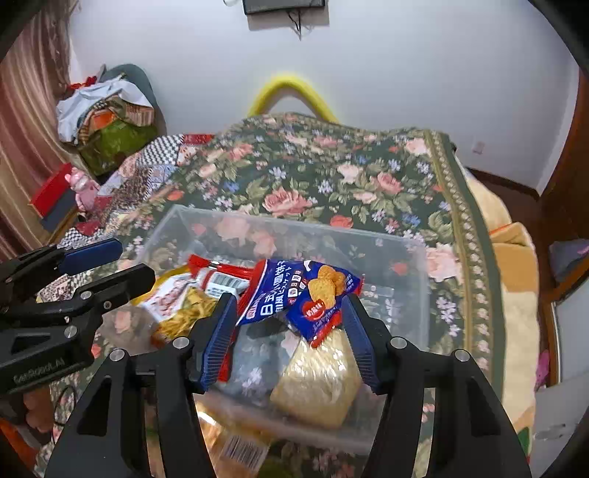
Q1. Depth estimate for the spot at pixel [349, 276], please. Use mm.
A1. roughly 200 millimeters

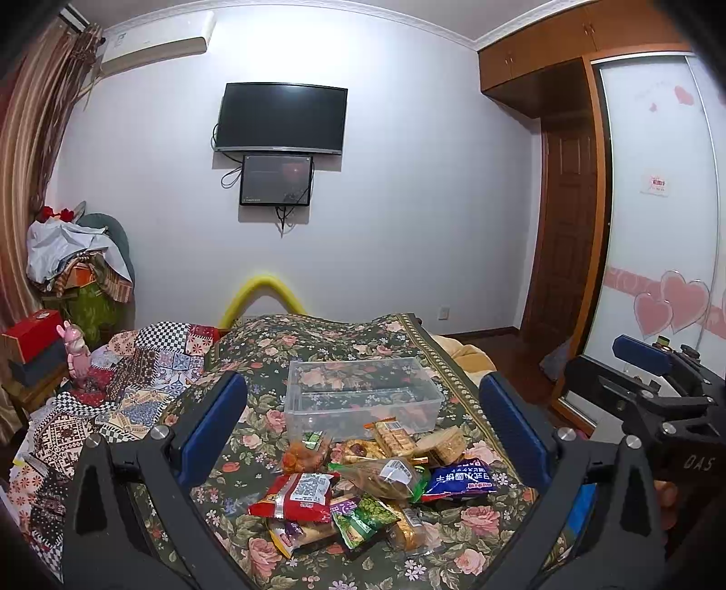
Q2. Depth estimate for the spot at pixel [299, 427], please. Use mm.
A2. roughly 381 millimeters

